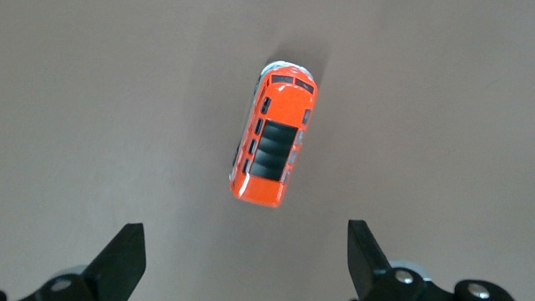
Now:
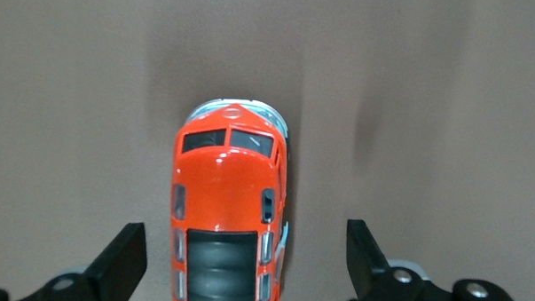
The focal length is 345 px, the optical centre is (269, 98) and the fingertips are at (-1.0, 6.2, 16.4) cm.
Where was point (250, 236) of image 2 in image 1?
[294, 129]
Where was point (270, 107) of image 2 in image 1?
[308, 72]
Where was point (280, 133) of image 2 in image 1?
[315, 86]
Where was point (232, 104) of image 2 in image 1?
[290, 65]
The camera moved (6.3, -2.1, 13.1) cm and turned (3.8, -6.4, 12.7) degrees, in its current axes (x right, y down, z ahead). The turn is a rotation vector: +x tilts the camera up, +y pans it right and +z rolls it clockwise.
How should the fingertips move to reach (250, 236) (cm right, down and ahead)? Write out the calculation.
In image 1: (294, 129)
Lens distortion: small
With the camera's turn undone = (294, 129) rotated by (-3.8, 6.4, -12.7) degrees = (342, 142)
Parallax in y = 142 - 236 = -94 px
Pixels from centre = 142 - 98 = 44 px
Depth = (focal length × move down - pixels from centre × move ahead) / parallax = (345 × (-2.1) - 44 × 13.1) / (-94) = (-724.5 - 576.4) / (-94) = -1300.9 / (-94) = 13.8 cm
Right of the camera = (x - centre x) × depth / focal length = (250 - 269) × 13.8 / 345 = -0.8 cm
Down from the camera = (y - centre y) × depth / focal length = (236 - 98) × 13.8 / 345 = 5.5 cm
From the fingertips = (right, down, depth) - fingertips = (-0.8, 5.5, 13.8) - (-1.0, 6.2, 16.4) = (0.2, -0.7, -2.6) cm
If I closed now, would that point be between the fingertips? maybe
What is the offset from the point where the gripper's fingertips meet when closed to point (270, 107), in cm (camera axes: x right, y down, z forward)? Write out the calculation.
In image 1: (308, 72)
Lens distortion: small
With the camera's turn undone = (308, 72) rotated by (-3.8, 6.4, -12.7) degrees = (343, 82)
Parallax in x = 343 - 270 = 73 px
Pixels from centre = 343 - 269 = 74 px
Depth = (focal length × move right - pixels from centre × move ahead) / parallax = (345 × 6.3 - 74 × 13.1) / 73 = (2173.5 - 969.4) / 73 = 1204.1 / 73 = 16.5 cm
Right of the camera = (x - centre x) × depth / focal length = (270 - 269) × 16.5 / 345 = 0.0 cm
Down from the camera = (y - centre y) × depth / focal length = (107 - 98) × 16.5 / 345 = 0.4 cm
From the fingertips = (right, down, depth) - fingertips = (0.0, 0.4, 16.5) - (-1.0, 6.2, 16.4) = (1.0, -5.8, 0.1) cm
If I closed now, would that point be between the fingertips? no
